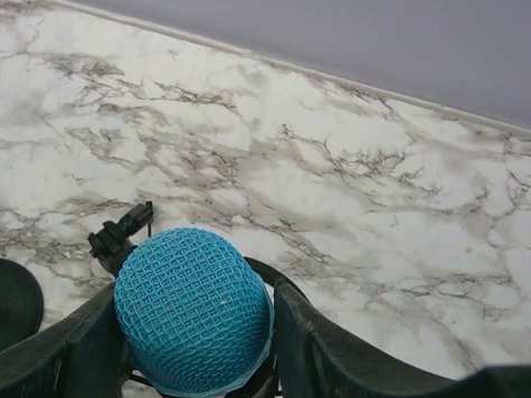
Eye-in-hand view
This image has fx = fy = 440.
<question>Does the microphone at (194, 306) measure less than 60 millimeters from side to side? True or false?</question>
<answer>true</answer>
